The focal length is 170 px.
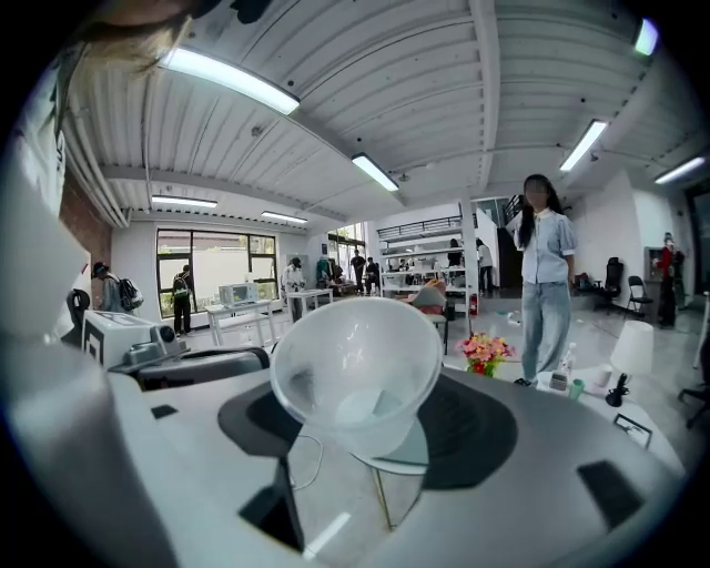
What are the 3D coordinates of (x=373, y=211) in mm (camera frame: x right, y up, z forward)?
(352, 2066, 4597)

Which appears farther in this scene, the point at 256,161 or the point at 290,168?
the point at 290,168

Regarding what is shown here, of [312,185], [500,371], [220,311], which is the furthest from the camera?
[312,185]

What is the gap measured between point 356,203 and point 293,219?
1.683 metres

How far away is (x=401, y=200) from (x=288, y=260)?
3.806 m

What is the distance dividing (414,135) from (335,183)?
179.0 cm

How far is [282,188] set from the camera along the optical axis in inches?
116.84

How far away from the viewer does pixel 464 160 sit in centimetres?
226.2

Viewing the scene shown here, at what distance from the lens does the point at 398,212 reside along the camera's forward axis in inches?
168.80

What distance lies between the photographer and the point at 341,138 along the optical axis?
1848 millimetres

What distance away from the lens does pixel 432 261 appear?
3463 millimetres

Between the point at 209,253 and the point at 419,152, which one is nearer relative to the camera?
the point at 419,152

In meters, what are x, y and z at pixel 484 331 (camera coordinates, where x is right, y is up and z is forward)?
(2.002, -0.789, 2.305)

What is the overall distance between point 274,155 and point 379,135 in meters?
1.567

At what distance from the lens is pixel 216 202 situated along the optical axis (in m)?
2.351

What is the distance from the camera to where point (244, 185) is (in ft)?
8.381

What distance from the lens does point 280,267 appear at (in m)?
5.268
